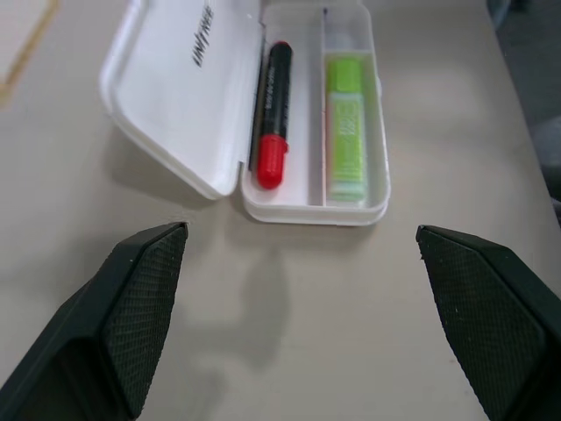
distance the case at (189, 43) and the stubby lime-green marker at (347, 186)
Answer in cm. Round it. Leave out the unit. 12
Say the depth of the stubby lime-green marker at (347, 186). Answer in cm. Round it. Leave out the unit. 20
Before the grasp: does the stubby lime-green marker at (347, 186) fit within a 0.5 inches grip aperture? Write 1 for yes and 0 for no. 0
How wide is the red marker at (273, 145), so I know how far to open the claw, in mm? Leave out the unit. 16
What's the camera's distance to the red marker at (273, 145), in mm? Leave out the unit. 217
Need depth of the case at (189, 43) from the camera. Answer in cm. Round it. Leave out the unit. 20
